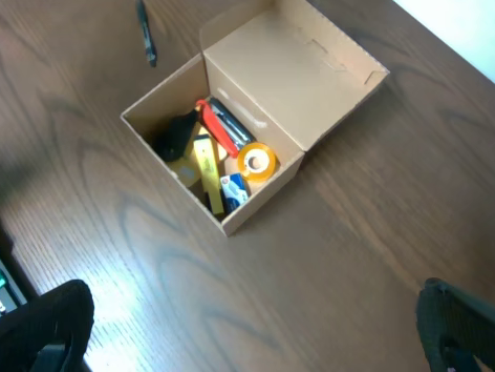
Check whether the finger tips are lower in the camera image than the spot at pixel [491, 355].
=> no
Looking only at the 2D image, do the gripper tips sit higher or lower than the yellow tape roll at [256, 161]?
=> lower
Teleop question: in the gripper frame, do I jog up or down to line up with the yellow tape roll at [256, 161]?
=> down
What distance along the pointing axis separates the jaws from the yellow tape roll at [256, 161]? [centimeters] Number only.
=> 39.5
